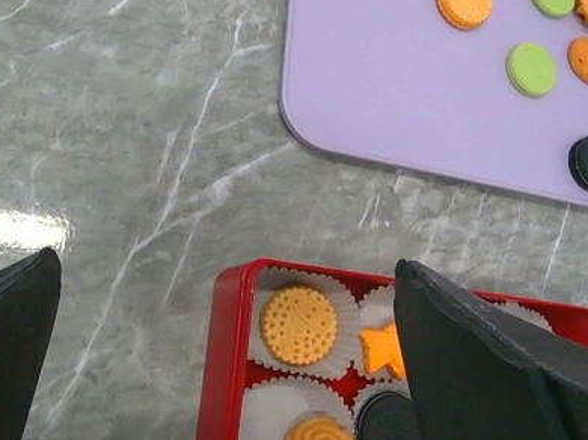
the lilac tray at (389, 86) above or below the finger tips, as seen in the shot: Above
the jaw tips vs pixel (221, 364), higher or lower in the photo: Higher
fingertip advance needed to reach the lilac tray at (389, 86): 10.1 inches
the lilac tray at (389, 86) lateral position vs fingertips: Right 4.2 inches
